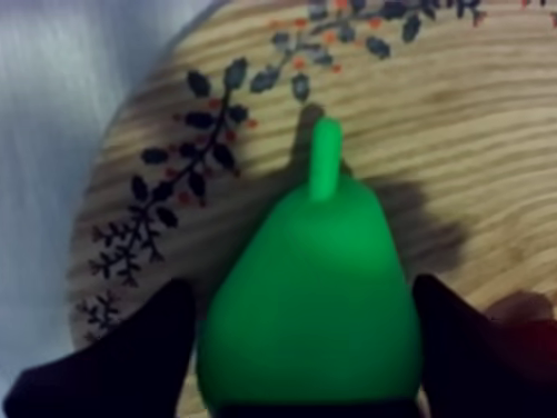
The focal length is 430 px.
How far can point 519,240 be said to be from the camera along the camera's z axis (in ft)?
0.491

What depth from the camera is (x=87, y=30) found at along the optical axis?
11.6 cm

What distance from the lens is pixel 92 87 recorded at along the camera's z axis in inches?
4.86

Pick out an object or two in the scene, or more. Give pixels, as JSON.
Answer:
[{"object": "green toy pear", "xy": [306, 322]}]

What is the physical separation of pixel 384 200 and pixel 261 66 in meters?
0.058

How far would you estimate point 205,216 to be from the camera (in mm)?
133

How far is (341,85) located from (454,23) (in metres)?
0.040

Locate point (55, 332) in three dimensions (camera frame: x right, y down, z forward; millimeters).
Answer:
(-95, 52, 158)

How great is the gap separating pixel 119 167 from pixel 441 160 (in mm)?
101

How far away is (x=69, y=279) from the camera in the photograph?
13.8 centimetres

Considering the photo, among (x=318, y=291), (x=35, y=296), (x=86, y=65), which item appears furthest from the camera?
(x=35, y=296)

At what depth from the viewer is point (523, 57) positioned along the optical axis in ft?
0.387

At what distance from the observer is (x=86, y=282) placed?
139 mm

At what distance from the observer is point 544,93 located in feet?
0.407

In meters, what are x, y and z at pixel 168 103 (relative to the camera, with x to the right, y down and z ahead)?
(-0.031, -0.029, 0.116)

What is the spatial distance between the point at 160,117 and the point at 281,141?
1.41 inches

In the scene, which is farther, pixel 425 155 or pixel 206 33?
pixel 425 155

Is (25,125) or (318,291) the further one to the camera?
(25,125)
